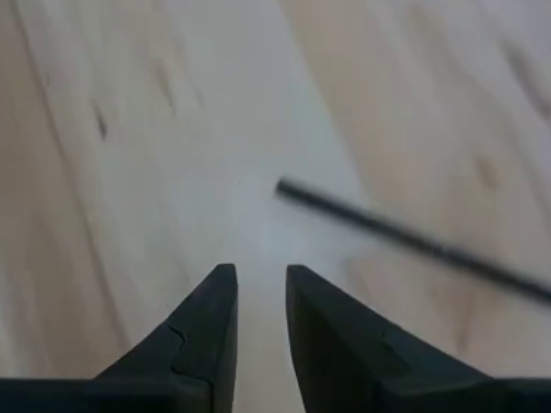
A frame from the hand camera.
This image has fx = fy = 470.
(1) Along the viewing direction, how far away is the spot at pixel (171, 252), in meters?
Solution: around 0.158 meters
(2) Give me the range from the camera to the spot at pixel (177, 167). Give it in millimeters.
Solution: around 165 millimeters
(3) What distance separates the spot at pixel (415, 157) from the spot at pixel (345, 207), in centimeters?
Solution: around 3.4 centimeters
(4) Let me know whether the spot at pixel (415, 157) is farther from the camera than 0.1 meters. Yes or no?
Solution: yes
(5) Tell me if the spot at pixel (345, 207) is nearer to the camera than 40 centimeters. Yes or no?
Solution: yes
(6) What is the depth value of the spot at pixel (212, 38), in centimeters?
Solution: around 17.9 centimeters
